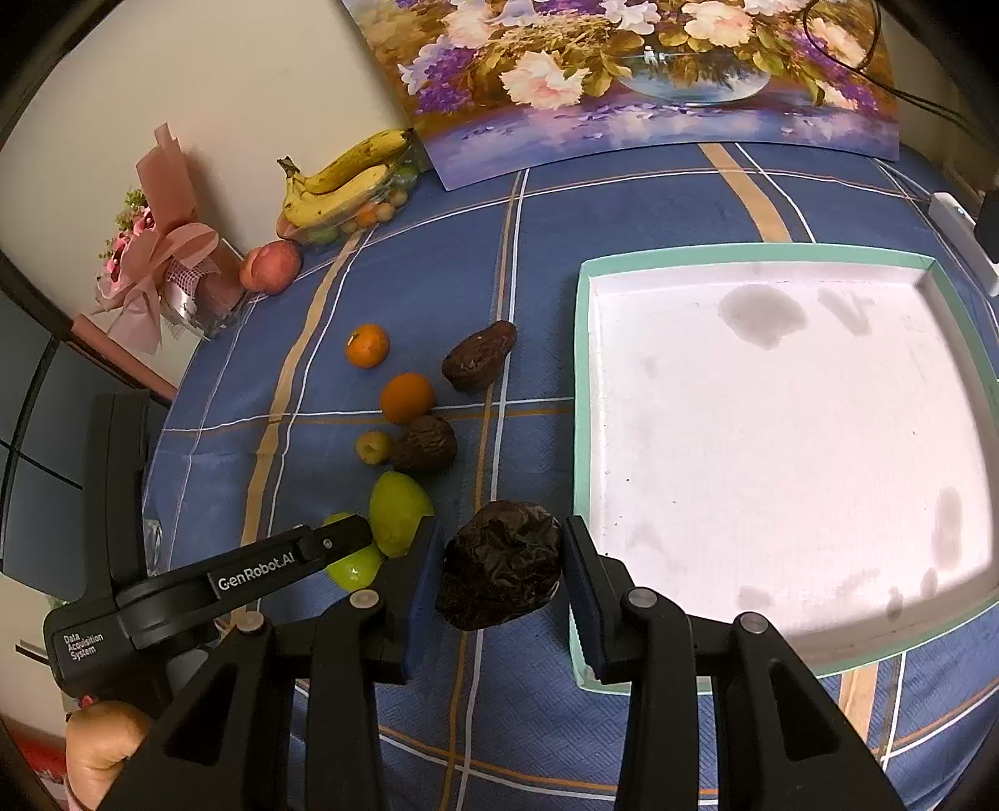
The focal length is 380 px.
Before I pick it up, is the dark wrinkled avocado seen at [473, 364] wider than 67 mm?

No.

Q: distance between the dark wrinkled avocado seen at [473, 364] and the white tray seen at [788, 443]? Use mm.

184 mm.

